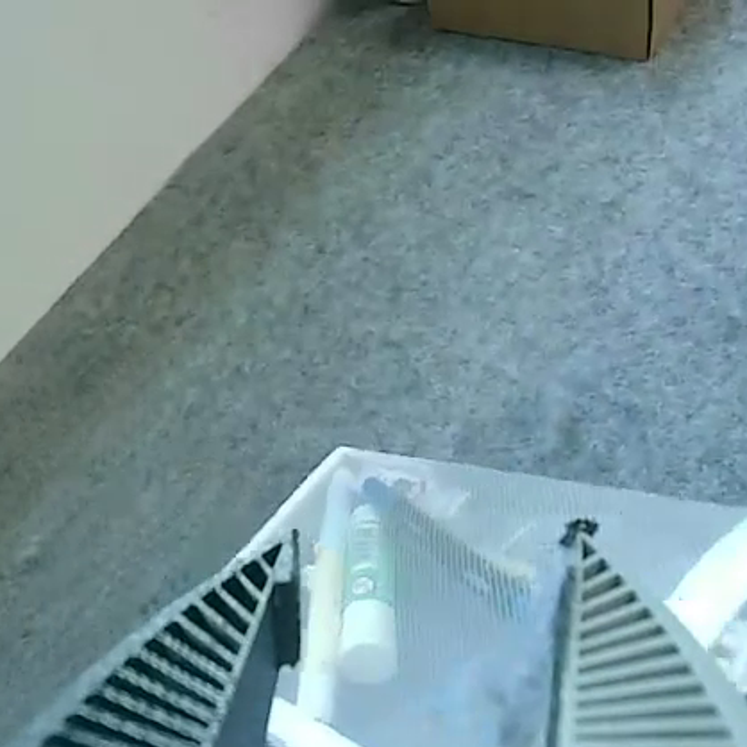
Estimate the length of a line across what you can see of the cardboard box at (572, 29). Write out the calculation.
Physical size ≈ 15.2 cm
Endpoints: (444, 29), (669, 29)
Size in the image = 669 - 444 = 225 px
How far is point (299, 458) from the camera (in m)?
0.412
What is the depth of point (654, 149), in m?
0.443
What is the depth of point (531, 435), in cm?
37.4
